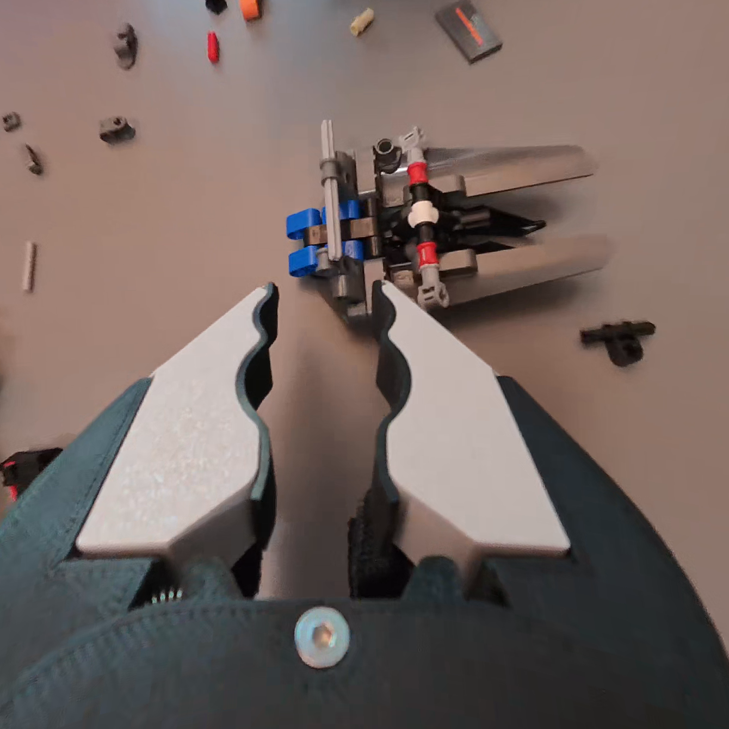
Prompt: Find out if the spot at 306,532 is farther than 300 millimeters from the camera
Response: no

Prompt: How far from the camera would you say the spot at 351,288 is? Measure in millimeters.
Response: approximately 154 millimeters

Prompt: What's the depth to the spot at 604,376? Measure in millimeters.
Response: approximately 168 millimeters

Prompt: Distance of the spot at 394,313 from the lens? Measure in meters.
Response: approximately 0.12 meters

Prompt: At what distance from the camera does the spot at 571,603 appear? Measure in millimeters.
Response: approximately 61 millimeters

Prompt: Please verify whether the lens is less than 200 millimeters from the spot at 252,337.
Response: yes

